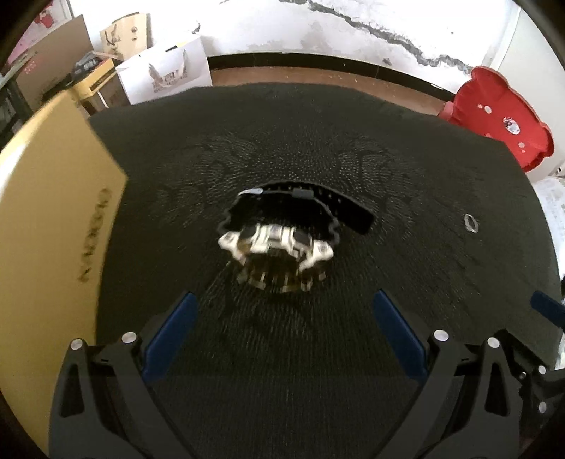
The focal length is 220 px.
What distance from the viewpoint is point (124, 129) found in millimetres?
194

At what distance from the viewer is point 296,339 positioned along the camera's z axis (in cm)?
11.6

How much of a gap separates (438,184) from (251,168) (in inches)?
6.96

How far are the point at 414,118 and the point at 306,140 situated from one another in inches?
6.34

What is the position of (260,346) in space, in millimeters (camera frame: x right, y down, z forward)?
(-13, 69, 114)

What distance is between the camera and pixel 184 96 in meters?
0.215

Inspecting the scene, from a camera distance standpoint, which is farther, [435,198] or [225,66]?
[225,66]

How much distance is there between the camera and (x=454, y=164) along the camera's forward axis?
18.3 centimetres

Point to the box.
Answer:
(53, 212)

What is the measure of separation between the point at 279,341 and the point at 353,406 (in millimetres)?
67

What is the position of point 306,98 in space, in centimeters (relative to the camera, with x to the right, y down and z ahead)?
(2.7, -14.7, 21.0)

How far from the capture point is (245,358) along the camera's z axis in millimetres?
111

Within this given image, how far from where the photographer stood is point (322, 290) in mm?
129

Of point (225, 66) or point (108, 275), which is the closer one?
point (108, 275)

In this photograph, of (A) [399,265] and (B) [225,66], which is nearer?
(A) [399,265]

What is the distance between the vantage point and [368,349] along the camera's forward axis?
0.371ft

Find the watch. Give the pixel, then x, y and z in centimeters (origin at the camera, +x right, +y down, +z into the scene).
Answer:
[279,247], at (-0.1, 0.8, 9.3)

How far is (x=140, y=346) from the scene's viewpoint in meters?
0.060

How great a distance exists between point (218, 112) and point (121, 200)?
0.132 m
